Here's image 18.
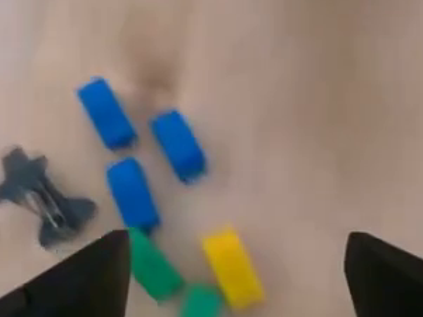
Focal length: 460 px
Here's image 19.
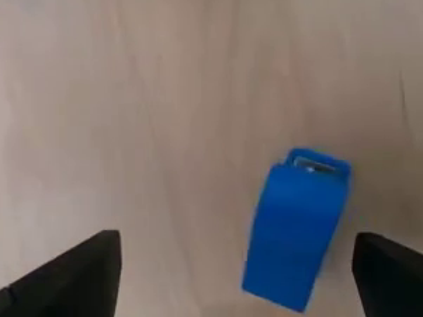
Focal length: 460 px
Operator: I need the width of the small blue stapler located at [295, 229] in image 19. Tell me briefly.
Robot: Around 2 cm across.
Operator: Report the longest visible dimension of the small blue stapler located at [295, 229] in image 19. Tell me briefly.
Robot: My estimate is 4 cm.
